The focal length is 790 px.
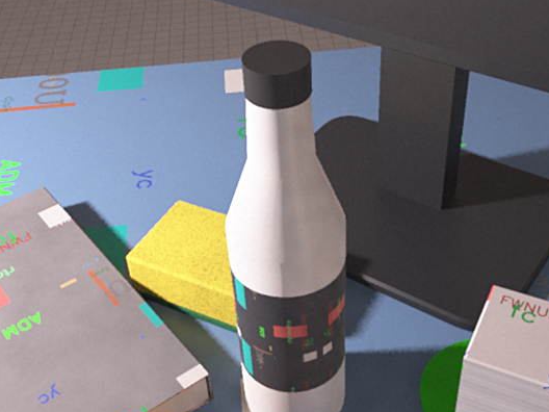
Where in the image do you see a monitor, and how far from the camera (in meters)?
(434, 28), 0.498 meters

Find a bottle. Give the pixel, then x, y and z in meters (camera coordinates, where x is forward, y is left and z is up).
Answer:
[287, 251], at (0.373, -0.006, -0.021)

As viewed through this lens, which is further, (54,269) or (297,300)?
(54,269)

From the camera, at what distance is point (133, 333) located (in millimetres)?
496

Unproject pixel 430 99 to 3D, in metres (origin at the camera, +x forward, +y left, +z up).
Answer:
(0.542, -0.106, 0.073)

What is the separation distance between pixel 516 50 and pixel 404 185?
0.514ft

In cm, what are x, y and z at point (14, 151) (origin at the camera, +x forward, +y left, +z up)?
(70.0, 23.1, 4.8)

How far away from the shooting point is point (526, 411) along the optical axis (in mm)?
271

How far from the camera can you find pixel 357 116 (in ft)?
2.34

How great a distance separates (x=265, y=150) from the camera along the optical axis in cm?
35.3

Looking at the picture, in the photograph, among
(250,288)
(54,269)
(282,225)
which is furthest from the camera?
(54,269)

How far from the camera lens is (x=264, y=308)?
399mm

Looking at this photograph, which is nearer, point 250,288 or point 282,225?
point 282,225

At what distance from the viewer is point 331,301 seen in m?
0.40

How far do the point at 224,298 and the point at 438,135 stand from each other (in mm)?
188

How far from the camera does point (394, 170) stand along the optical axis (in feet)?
1.97

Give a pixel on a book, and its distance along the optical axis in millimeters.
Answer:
[18,334], 500 millimeters

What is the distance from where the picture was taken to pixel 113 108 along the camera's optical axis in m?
0.74

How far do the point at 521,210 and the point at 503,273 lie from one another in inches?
2.72

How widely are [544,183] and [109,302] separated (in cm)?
33.7
